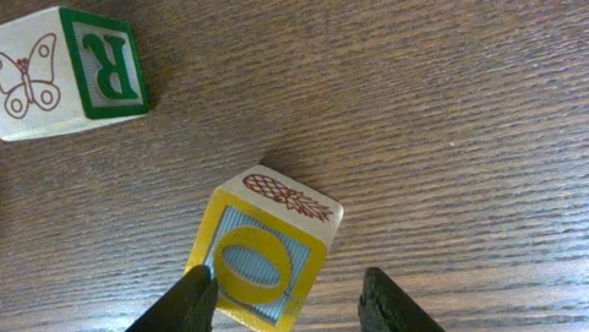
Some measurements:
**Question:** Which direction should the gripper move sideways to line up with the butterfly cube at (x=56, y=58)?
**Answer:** left

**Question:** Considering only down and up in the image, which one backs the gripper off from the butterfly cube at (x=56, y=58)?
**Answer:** down

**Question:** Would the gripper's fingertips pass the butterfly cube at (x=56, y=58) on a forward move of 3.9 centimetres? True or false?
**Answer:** true

